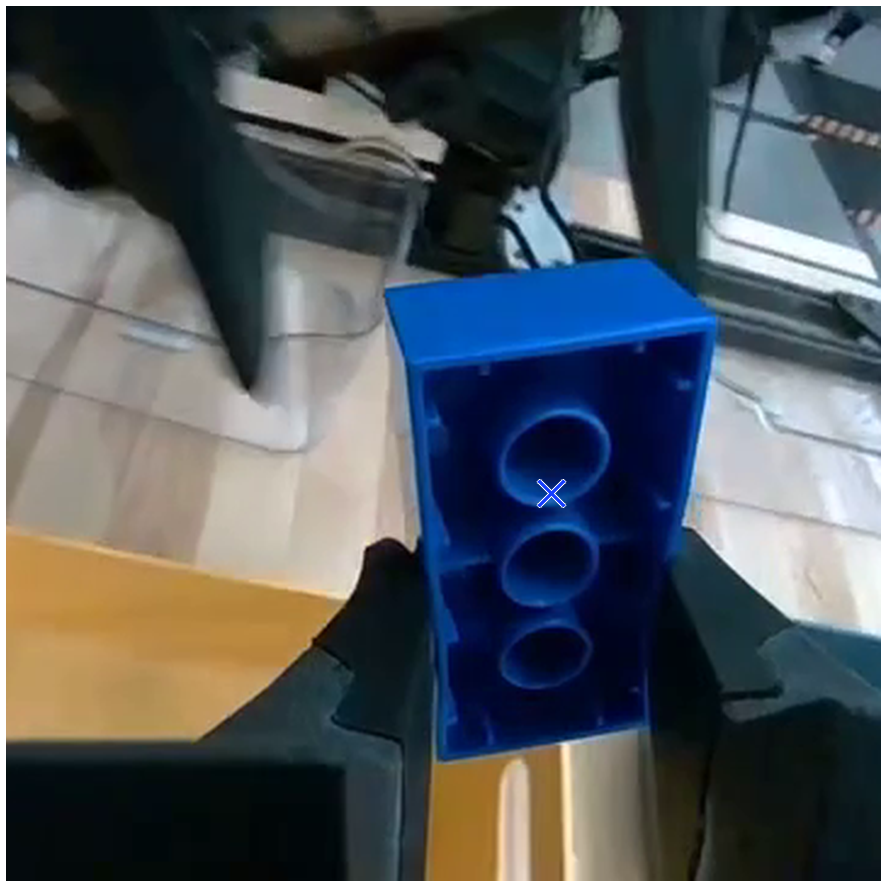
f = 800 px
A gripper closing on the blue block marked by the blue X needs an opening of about 0.029 meters.
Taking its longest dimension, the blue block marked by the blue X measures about 0.052 meters.
